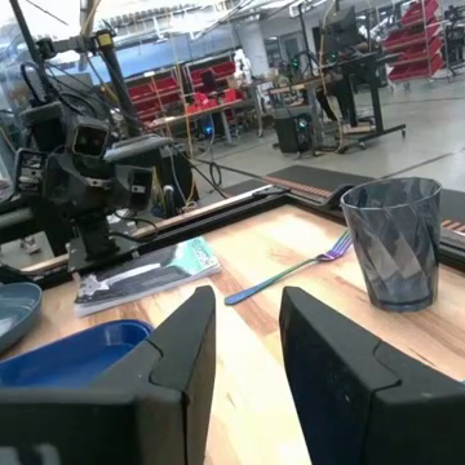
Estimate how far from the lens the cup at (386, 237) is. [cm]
About 38.1 cm.
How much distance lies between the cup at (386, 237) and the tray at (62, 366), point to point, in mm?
It's about 371 mm.
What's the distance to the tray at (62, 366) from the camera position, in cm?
Estimated at 47.5 cm.
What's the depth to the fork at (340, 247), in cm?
About 58.3 cm.
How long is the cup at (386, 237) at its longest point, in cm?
That's around 13.2 cm.
